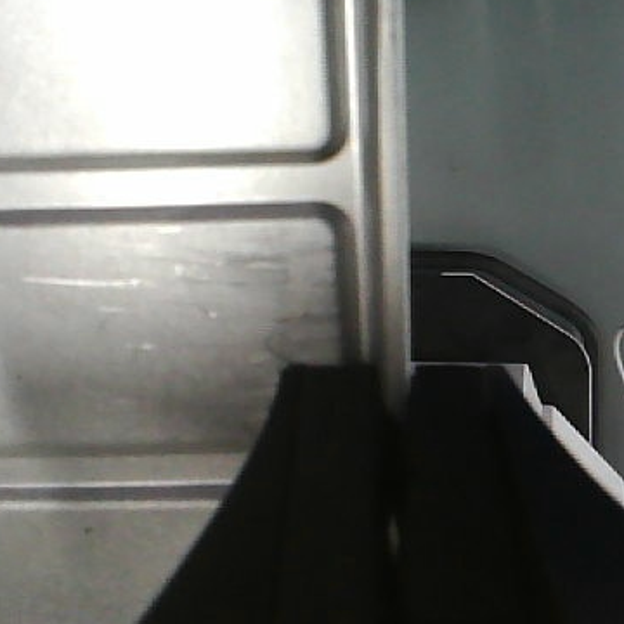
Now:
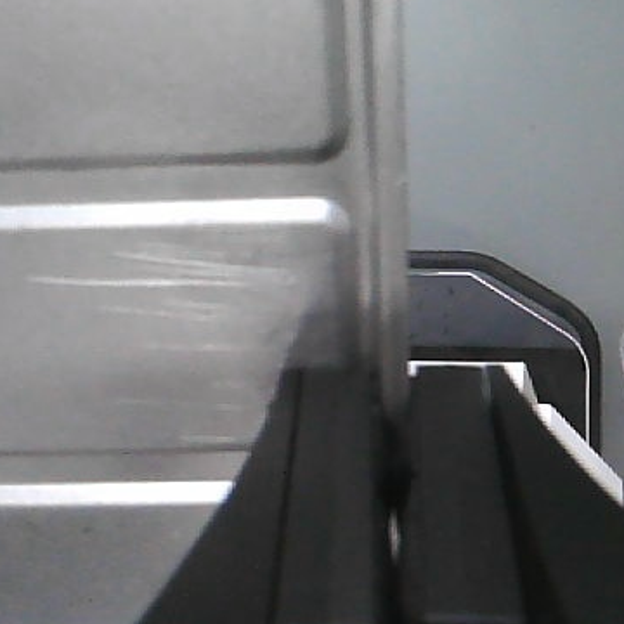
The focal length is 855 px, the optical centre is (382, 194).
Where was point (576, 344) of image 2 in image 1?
[578, 344]
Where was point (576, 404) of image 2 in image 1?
[578, 404]
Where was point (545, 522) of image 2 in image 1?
on the gripper
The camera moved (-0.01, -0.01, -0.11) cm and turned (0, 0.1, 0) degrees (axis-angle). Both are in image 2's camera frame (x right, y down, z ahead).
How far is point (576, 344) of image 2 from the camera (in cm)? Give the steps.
Same point in image 1: (578, 344)
Lens distortion: small
With the camera's turn undone = (578, 344) rotated by (0, -0.1, 0) degrees = (576, 344)
Disparity in x = 576 - 576 = 0 px, too small to triangulate
Estimated depth ≈ 78.4 cm
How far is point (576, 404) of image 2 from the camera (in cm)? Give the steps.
Same point in image 1: (578, 404)
Lens distortion: small
With the camera's turn undone = (578, 404) rotated by (0, -0.1, 0) degrees = (576, 404)
Disparity in x = 576 - 576 = 0 px, too small to triangulate
Estimated depth ≈ 77.8 cm
